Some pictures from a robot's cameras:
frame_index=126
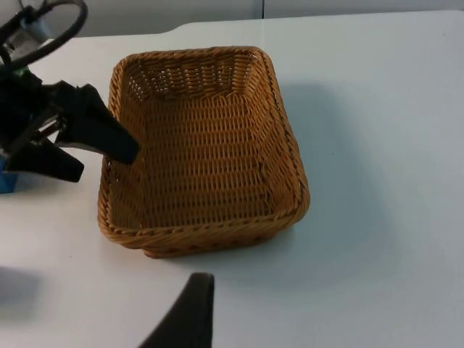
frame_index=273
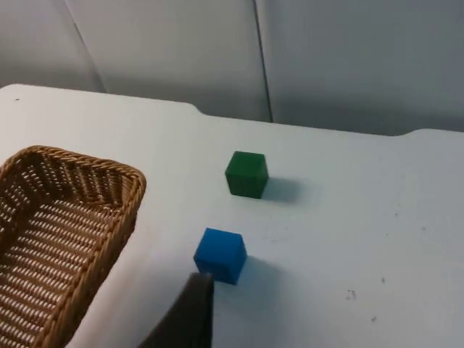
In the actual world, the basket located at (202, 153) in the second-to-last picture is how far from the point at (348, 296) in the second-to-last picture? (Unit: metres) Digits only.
0.24
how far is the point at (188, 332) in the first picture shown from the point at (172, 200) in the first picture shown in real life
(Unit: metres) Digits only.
0.41
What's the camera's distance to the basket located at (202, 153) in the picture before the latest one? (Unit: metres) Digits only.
0.54
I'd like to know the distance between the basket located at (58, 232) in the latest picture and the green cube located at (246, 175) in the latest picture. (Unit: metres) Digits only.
0.27
